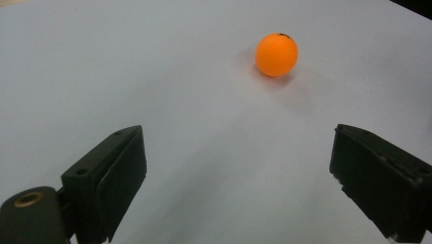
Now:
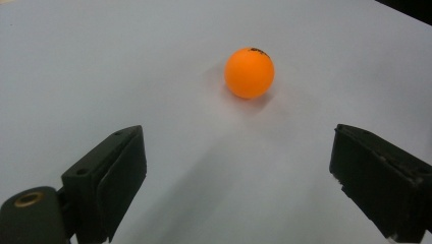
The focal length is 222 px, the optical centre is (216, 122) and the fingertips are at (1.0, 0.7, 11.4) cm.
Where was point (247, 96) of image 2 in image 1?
[273, 74]
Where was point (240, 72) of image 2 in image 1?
[270, 53]
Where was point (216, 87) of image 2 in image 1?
[246, 67]
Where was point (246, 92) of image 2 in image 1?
[273, 70]
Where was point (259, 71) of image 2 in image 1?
[285, 53]
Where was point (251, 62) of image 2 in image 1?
[279, 45]
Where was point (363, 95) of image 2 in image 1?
[373, 81]
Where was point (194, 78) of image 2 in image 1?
[227, 59]
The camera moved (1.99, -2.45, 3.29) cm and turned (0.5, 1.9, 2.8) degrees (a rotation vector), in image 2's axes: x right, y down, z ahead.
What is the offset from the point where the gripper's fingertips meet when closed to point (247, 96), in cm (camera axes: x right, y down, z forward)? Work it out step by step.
In image 1: (273, 74)
Lens distortion: small
With the camera's turn undone = (273, 74) rotated by (-0.5, -1.9, -2.8) degrees = (263, 74)
Shift in y = 74 - 96 = -22 px
Pixels from centre = 74 - 122 = -48 px
Depth = (focal length * move down - pixels from centre * move ahead) / shift = (222 * (-2.45) - (-48) * 3.29) / (-22) = (-543.9 - (-157.92)) / (-22) = -385.98 / (-22) = 17.5 cm
Right of the camera = (x - centre x) * depth / focal length = (247 - 216) * 17.5 / 222 = 2.4 cm
Down from the camera = (y - centre y) * depth / focal length = (96 - 122) * 17.5 / 222 = -2.0 cm
Offset = (right, down, depth) - fingertips = (2.4, -2.0, 17.5) - (1.0, 0.7, 11.4) = (1.4, -2.7, 6.1) cm
If I closed now, would that point be between the fingertips? no
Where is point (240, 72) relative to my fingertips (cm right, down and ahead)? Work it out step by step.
In image 1: (270, 53)
Lens distortion: small
With the camera's turn undone = (270, 53) rotated by (-0.5, -1.9, -2.8) degrees = (259, 53)
Shift in x = 259 - 240 = 19 px
Pixels from centre = 259 - 216 = 43 px
Depth = (focal length * move right - pixels from centre * move ahead) / shift = (222 * 1.99 - 43 * 3.29) / 19 = (441.78 - 141.47) / 19 = 300.31 / 19 = 15.8 cm
Right of the camera = (x - centre x) * depth / focal length = (240 - 216) * 15.8 / 222 = 1.7 cm
Down from the camera = (y - centre y) * depth / focal length = (72 - 122) * 15.8 / 222 = -3.6 cm
Offset = (right, down, depth) - fingertips = (1.7, -3.6, 15.8) - (1.0, 0.7, 11.4) = (0.7, -4.3, 4.4) cm
If I closed now, would that point be between the fingertips? no
